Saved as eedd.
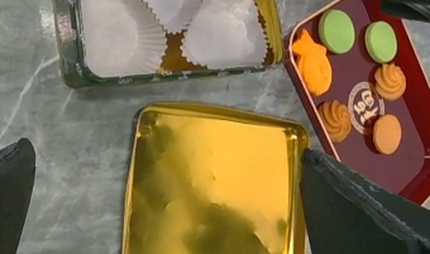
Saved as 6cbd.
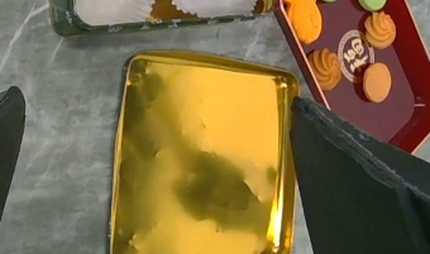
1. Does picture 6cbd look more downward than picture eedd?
yes
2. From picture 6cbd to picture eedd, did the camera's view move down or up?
up
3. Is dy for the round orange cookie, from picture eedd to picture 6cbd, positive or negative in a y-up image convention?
positive
